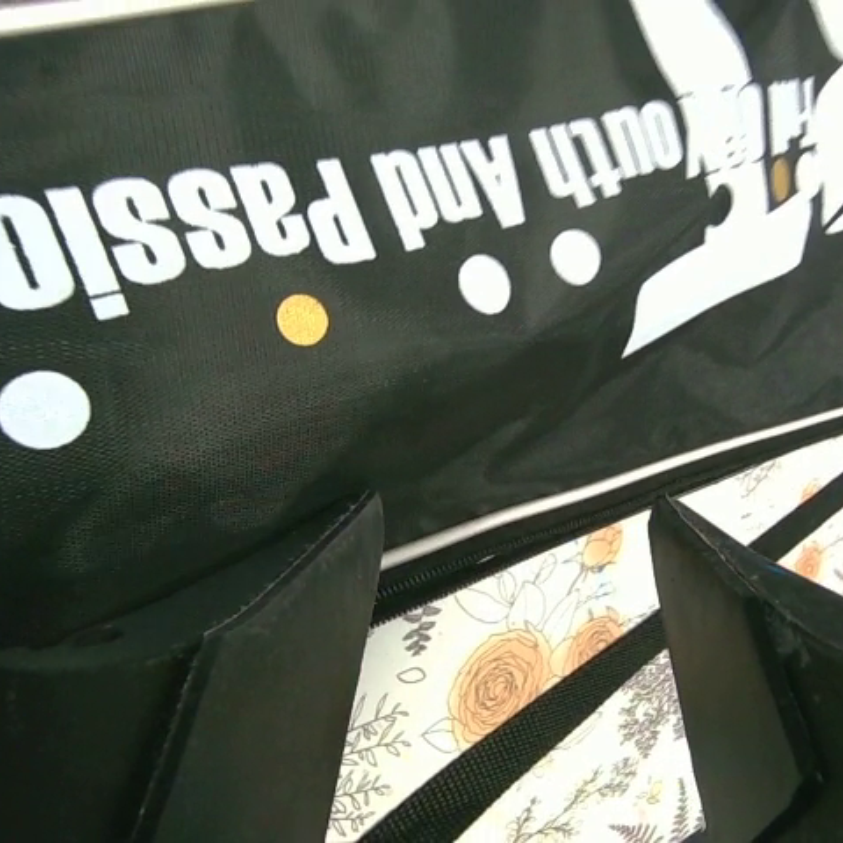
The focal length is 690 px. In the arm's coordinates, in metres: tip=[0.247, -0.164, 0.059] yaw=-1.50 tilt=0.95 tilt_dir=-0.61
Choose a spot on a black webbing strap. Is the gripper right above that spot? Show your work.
Black webbing strap: at (475, 780)
Where the gripper would land: (468, 494)
Offset right in the image ≈ 0.021 m
Offset up in the image ≈ -0.103 m
Image right, in the arm's axes = (cos(yaw), sin(yaw)) = (cos(-1.50), sin(-1.50)) = (0.071, -0.997)
Image up, in the arm's axes = (-sin(yaw), cos(yaw)) = (0.997, 0.071)
Move = offset right × image right + offset up × image up = 0.021 × (0.071, -0.997) + (-0.103) × (0.997, 0.071) = (-0.101, -0.028) m
Goal = tip + move = (0.247, -0.164) + (-0.101, -0.028) = (0.146, -0.192) m
Distance to move = √((-0.101)² + (-0.028)²) = 0.105 m
Lined up (within 0.02 m)? 0.105 ≥ 0.02, so no
